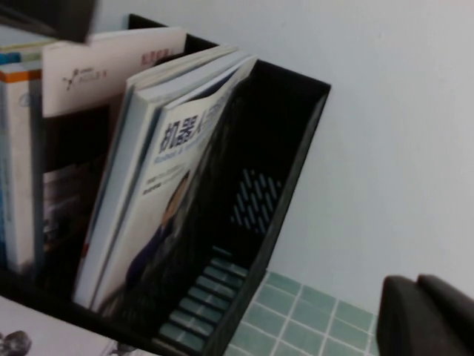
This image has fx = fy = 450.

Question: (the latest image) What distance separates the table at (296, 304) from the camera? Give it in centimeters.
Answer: roughly 53.6 cm

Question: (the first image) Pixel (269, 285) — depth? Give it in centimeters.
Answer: roughly 55.5 cm

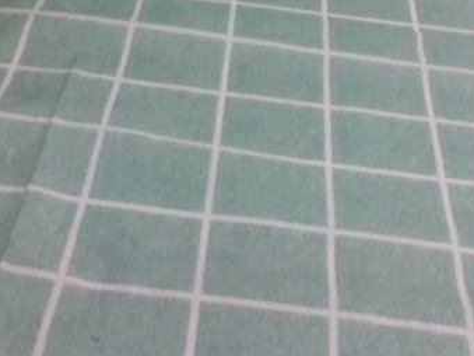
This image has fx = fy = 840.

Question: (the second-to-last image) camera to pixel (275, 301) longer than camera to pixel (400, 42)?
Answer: yes

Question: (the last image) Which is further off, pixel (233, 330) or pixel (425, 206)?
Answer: pixel (425, 206)

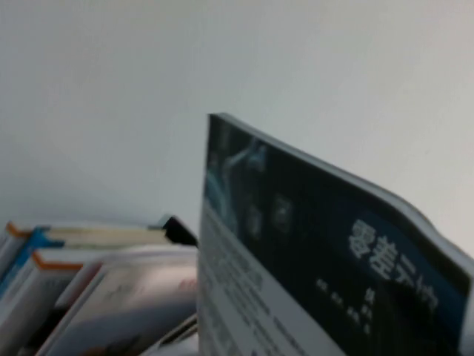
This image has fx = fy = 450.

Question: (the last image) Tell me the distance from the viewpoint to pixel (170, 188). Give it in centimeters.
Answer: roughly 54.8 cm

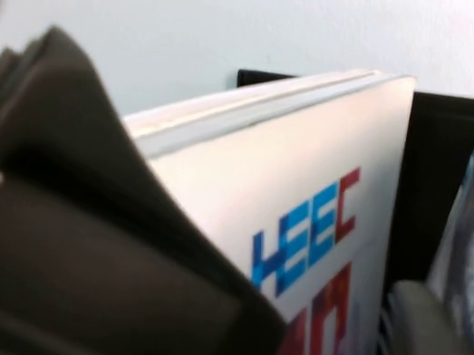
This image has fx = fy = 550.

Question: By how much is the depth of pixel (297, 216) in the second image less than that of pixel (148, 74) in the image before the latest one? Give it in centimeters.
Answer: 16.9 cm

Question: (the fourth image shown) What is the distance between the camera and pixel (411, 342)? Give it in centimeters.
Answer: roughly 8.7 cm

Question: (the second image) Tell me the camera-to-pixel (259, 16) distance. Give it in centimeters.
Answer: roughly 40.9 cm

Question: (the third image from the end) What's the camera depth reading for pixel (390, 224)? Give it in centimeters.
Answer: roughly 32.4 cm

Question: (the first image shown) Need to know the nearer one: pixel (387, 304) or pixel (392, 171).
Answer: pixel (387, 304)

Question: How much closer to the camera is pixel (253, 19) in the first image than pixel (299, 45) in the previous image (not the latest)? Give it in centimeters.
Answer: 7.1 cm

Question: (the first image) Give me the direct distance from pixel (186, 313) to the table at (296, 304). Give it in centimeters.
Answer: roughly 13.5 cm

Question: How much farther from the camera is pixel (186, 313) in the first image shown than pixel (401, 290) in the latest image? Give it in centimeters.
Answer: 38.2 cm

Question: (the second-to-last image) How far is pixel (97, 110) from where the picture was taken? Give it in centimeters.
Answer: roughly 49.0 cm

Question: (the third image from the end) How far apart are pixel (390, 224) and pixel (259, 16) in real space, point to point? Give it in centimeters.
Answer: roughly 13.7 cm

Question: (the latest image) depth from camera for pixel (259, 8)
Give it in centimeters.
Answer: roughly 36.8 cm

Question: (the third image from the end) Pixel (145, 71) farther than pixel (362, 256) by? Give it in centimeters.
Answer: roughly 5.8 cm

